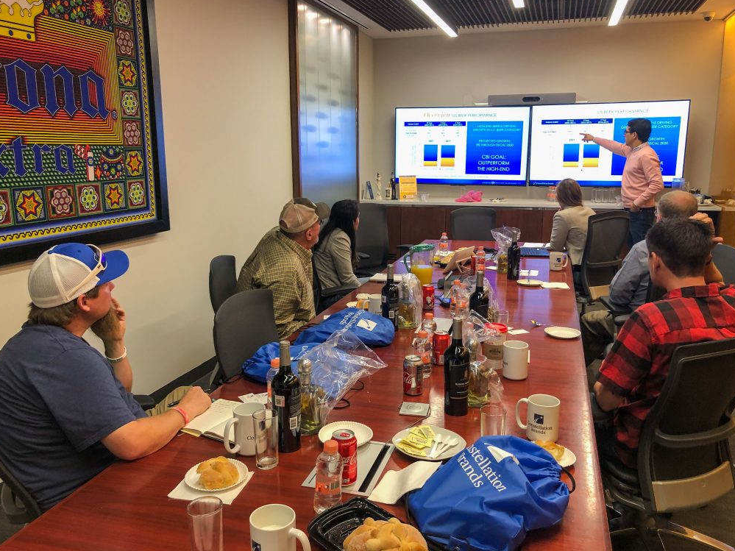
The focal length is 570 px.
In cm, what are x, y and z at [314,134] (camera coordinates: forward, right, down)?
(574, -53, -140)

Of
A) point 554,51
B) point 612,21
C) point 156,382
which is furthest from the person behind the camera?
point 554,51

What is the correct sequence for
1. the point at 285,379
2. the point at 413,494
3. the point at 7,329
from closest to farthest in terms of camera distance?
the point at 413,494, the point at 285,379, the point at 7,329

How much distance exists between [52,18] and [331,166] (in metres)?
3.68

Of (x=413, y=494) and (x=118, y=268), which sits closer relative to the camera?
(x=413, y=494)

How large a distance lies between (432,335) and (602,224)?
2.64 metres

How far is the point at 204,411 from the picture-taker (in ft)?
5.84

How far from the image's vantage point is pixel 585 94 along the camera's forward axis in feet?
22.6

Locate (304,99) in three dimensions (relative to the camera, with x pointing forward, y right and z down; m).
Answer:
(5.46, -0.60, -1.67)

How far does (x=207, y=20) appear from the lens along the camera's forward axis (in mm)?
4031

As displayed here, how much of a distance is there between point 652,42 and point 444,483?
273 inches

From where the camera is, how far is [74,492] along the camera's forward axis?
1.38 meters

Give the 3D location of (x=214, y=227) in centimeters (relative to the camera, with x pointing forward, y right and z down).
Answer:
(426, -113, -35)

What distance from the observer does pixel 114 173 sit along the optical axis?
3.21 meters

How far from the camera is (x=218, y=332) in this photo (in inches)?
89.3

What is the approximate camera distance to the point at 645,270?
10.7 feet

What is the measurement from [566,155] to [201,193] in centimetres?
464

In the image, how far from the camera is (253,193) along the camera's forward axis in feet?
15.6

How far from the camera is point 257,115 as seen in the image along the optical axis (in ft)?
15.6

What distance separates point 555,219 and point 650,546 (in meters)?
3.01

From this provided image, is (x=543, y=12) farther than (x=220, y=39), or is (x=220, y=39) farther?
(x=543, y=12)

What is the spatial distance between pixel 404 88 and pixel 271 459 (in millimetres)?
6733

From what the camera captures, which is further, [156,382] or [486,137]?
[486,137]
